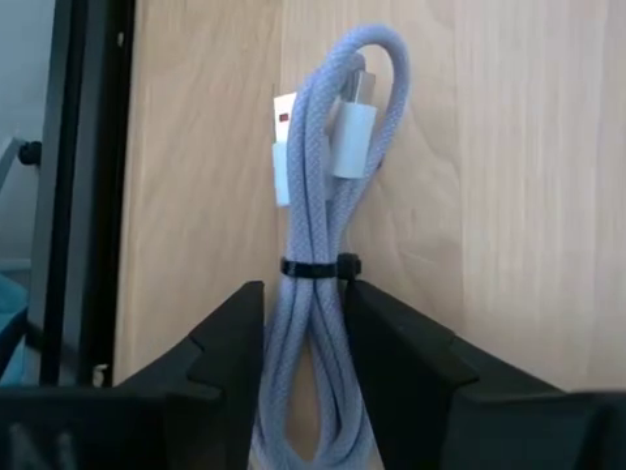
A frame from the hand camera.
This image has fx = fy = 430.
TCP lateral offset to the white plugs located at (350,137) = Right by 0.9 centimeters
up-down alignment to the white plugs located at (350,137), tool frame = Up by 4.2 centimeters
